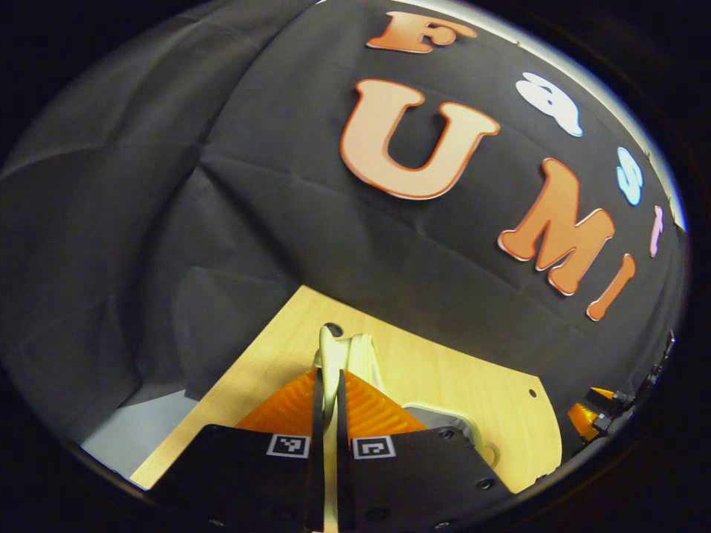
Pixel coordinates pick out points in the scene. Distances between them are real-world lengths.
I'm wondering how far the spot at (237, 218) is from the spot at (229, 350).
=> roughly 59.6 cm
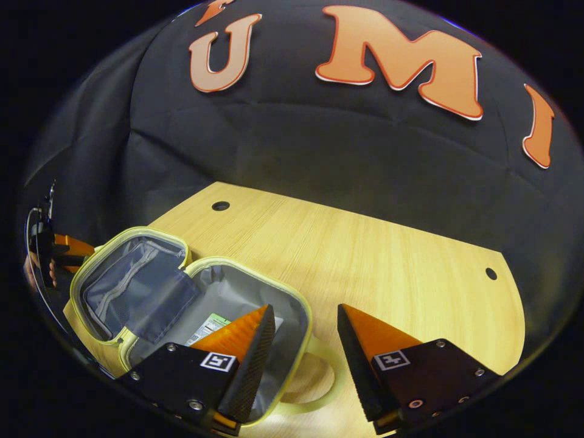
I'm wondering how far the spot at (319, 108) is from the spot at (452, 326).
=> roughly 57.7 cm
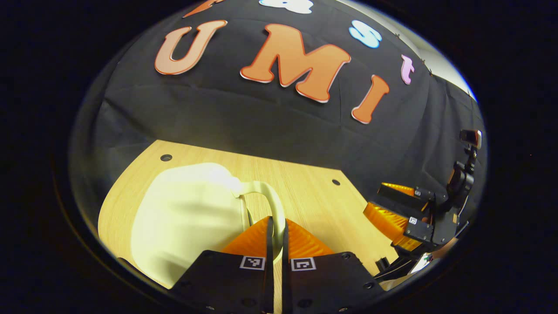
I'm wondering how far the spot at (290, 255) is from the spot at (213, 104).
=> roughly 57.3 cm
